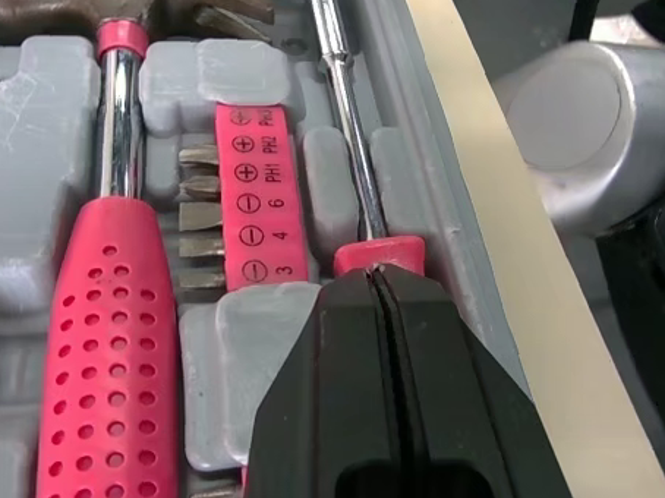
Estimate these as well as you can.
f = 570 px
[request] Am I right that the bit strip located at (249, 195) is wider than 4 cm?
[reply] No.
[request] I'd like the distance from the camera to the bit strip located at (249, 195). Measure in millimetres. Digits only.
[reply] 121
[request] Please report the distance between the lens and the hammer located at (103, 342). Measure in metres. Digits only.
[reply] 0.10
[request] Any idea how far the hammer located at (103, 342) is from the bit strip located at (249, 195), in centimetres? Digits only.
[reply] 4
